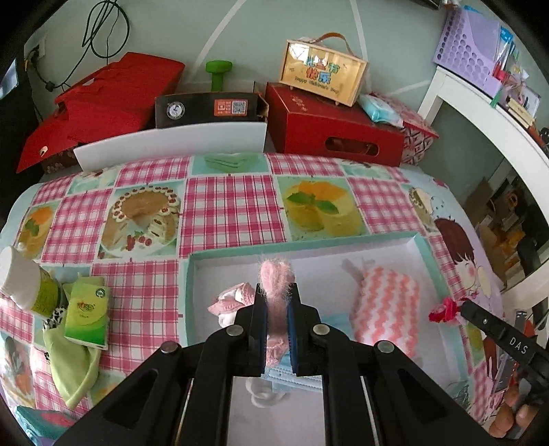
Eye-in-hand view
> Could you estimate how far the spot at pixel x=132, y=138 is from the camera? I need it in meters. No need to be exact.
0.28
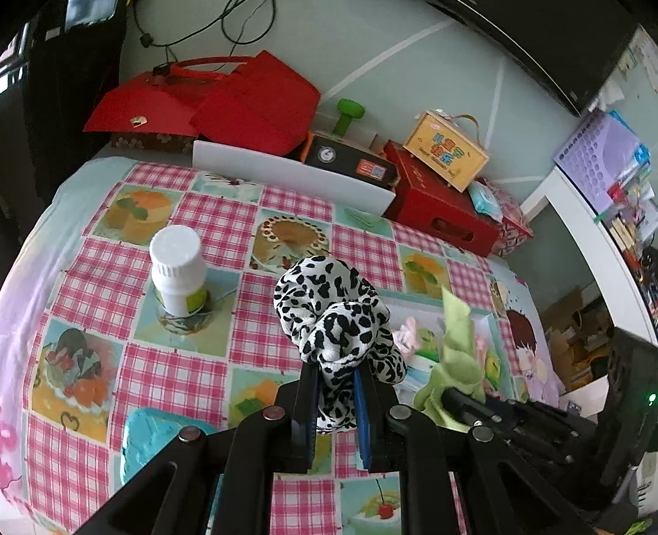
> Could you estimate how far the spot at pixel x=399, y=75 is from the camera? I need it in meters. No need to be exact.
0.57
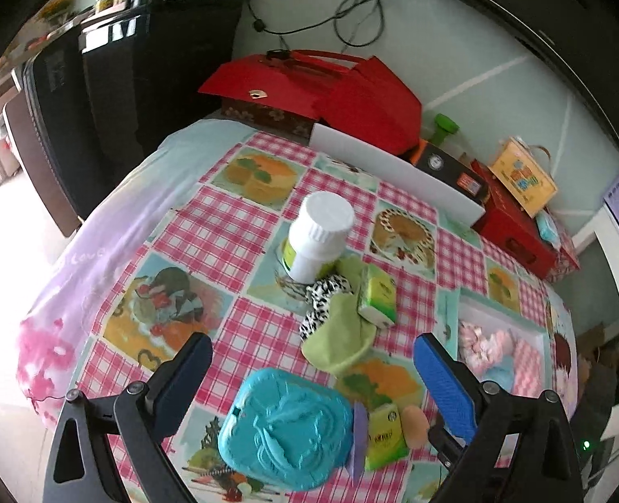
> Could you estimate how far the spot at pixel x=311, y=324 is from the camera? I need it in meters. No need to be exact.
0.24
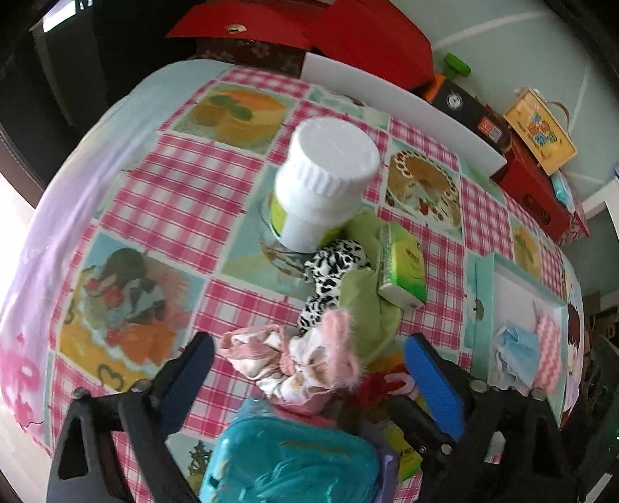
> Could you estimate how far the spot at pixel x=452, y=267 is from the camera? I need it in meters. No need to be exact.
0.24
